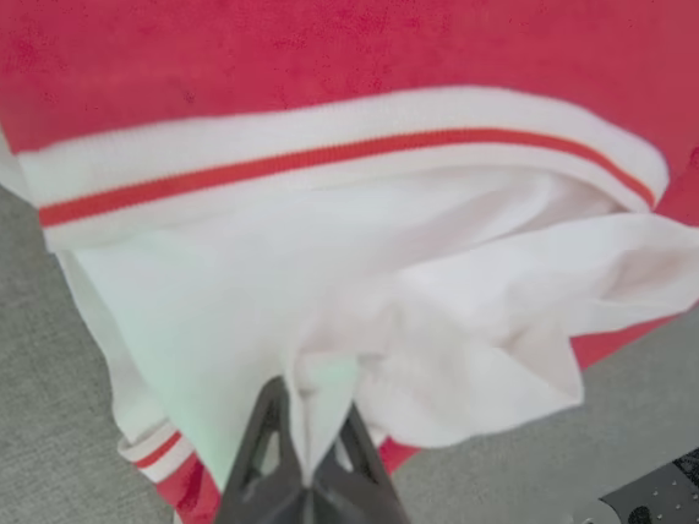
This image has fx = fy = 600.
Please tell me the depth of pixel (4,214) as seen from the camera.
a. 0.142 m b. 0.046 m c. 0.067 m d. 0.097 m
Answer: a
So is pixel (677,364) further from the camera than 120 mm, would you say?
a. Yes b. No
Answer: a
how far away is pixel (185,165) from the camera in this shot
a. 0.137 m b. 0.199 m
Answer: a
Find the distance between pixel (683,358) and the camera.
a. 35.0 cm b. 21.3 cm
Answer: b
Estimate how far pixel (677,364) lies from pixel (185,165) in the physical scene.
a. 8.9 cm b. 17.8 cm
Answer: b
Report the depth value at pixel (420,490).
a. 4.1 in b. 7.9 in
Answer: b
